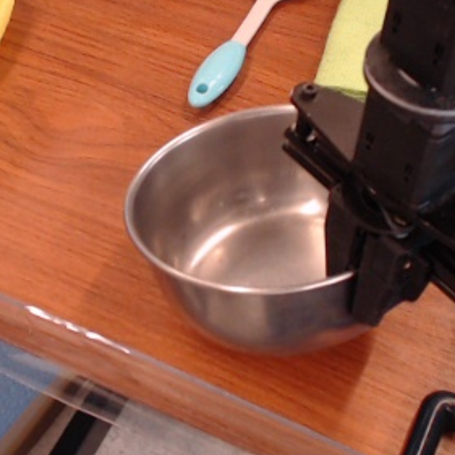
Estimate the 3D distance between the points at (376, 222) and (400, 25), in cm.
8.4
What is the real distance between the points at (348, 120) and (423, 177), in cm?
4.5
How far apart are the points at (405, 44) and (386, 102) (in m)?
0.02
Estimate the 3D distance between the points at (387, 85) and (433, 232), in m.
0.05
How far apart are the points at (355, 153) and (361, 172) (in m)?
0.006
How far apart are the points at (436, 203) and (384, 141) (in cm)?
2.7
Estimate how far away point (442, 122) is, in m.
0.27
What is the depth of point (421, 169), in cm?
28.5
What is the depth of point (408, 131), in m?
0.28
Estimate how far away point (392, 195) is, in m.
0.30
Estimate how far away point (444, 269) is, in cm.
30.7
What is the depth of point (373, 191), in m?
0.30
